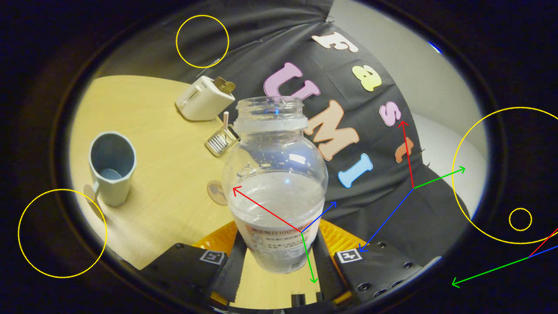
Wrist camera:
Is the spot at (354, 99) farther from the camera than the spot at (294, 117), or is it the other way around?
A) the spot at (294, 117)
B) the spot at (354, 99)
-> B)
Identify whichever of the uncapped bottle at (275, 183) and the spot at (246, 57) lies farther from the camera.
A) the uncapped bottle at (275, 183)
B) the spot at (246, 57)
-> B)
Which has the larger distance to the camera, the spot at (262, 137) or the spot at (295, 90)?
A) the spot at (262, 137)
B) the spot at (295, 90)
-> B)
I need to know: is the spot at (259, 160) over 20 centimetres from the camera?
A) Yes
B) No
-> B)
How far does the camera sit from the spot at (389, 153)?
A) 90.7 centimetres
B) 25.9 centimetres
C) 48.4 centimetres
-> A)
